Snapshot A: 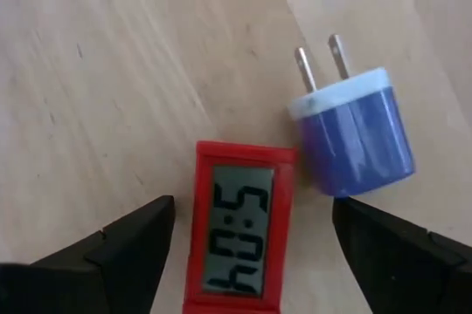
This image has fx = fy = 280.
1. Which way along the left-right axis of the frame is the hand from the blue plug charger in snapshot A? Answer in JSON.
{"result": "left"}
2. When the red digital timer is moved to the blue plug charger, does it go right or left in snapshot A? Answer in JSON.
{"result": "right"}
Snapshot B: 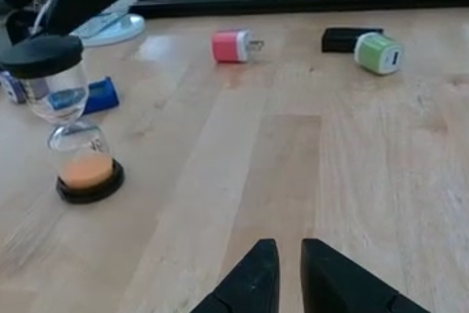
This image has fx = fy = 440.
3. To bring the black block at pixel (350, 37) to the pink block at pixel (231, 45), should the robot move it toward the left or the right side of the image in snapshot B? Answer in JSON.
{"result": "left"}
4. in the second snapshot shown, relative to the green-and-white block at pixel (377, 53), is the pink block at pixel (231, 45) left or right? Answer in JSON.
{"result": "left"}
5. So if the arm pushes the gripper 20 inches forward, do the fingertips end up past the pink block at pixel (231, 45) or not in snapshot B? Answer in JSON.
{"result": true}
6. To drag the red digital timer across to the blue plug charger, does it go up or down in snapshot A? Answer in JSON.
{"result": "up"}
